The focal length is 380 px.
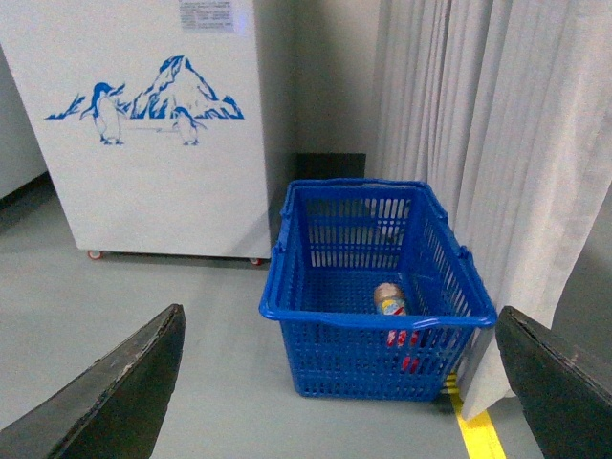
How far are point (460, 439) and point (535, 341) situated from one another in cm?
66.2

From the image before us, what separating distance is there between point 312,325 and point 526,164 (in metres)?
0.353

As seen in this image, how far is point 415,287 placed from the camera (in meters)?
0.836

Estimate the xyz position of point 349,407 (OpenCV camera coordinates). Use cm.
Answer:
(7.7, 31.0, 67.6)

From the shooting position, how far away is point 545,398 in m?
0.082

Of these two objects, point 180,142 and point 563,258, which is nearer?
point 563,258

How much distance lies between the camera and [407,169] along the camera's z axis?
0.923 meters

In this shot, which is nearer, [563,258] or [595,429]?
[595,429]

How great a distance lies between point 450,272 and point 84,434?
634 millimetres

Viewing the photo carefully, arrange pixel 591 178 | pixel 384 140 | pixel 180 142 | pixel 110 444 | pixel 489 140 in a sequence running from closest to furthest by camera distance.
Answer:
pixel 110 444, pixel 591 178, pixel 489 140, pixel 180 142, pixel 384 140

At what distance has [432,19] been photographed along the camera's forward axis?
72.3 cm

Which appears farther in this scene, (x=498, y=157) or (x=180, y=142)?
(x=180, y=142)

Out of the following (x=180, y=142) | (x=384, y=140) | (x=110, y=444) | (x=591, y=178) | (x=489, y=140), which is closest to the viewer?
(x=110, y=444)

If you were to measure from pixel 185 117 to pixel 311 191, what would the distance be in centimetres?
29.5

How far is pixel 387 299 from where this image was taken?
817mm

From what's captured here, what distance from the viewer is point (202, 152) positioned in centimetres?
78.2

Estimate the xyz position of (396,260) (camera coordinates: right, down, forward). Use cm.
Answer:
(21.6, 6.3, 91.4)

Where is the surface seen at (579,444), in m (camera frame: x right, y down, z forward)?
(0.054, 0.042, 0.075)

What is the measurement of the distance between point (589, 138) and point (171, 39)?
65.7 centimetres

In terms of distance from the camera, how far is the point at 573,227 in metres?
0.435

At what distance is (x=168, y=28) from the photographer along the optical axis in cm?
67.0

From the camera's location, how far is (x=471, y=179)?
0.638 meters

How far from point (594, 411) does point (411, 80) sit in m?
0.901
